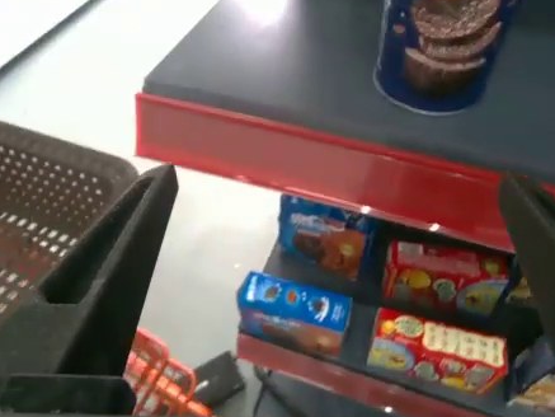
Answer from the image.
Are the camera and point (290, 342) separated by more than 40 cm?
Yep.
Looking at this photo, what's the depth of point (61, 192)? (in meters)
0.325 m.
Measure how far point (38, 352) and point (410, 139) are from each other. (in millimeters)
199 mm.
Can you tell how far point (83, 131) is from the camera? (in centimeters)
156.2 cm.
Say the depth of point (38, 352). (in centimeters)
7.2 cm.
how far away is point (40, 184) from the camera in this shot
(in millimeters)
331 mm.
